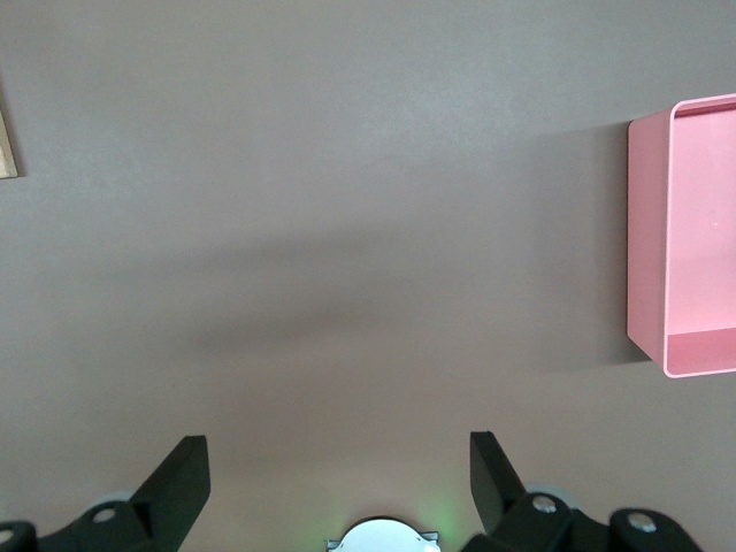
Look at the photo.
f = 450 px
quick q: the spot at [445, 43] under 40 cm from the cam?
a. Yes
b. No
b
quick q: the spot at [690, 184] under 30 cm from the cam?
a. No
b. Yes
a
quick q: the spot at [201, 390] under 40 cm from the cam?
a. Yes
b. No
b
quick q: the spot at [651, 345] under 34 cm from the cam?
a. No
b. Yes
a
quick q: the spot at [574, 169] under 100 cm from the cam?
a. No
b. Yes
b
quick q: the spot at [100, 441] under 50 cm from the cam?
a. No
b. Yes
a
